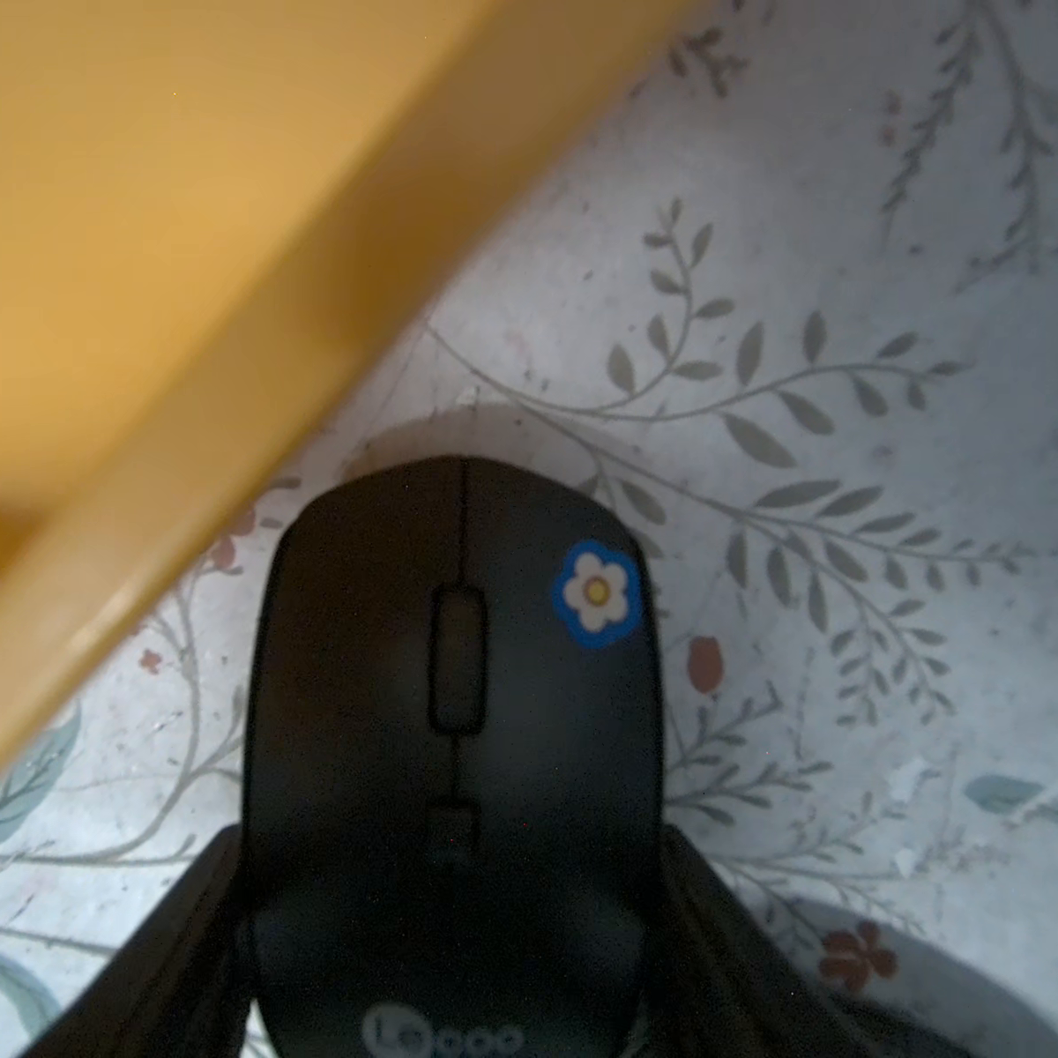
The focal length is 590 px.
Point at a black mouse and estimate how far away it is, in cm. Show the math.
Location: (455, 777)
Edges: (245, 757), (661, 757)
Span in pixels = 661 - 245 = 416 px
True span ≈ 5.3 cm
Depth = focal length * true span / span in pixels = 590 * 5.3 / 416 = 7.5 cm
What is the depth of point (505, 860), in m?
0.073
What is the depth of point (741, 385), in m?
0.089
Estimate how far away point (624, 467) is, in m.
0.092
